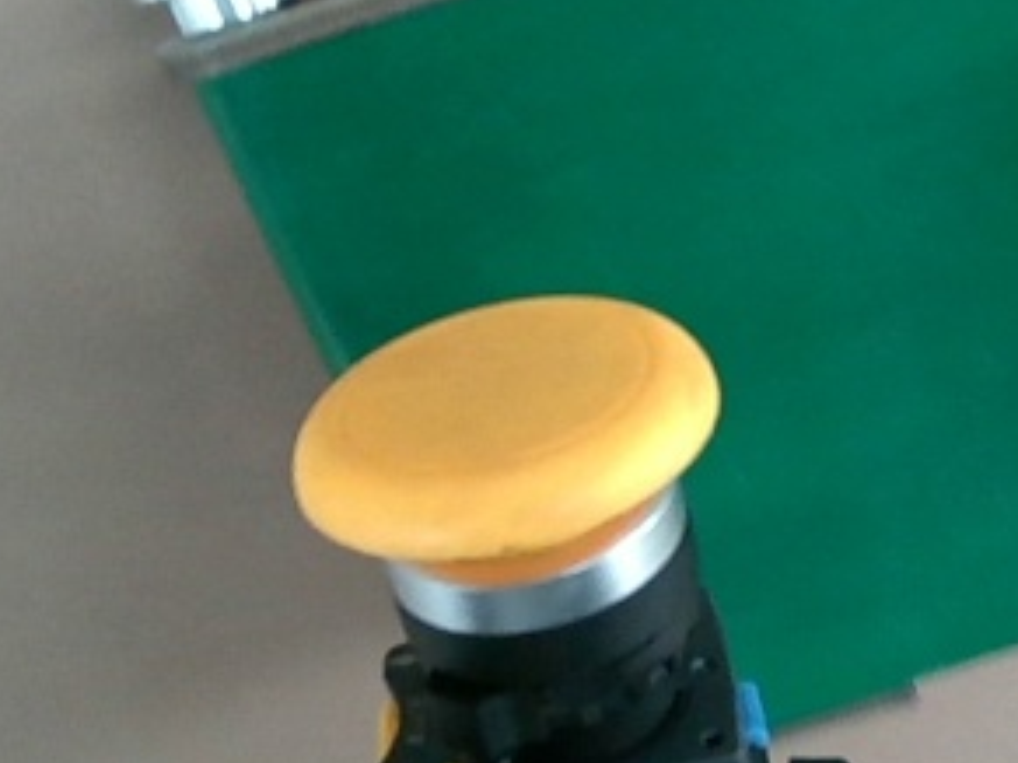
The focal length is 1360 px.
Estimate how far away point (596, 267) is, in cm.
22.3
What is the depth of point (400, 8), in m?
0.202
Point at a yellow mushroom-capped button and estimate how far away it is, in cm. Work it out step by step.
Location: (502, 439)
Endpoints: (305, 510), (710, 375)
Span in the image = √((710 - 305)² + (510 - 375)²) = 427 px
Physical span ≈ 3.9 cm
Depth = focal length × physical span / span in the image = 1360 × 3.9 / 427 = 12.4 cm
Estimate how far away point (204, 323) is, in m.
0.289
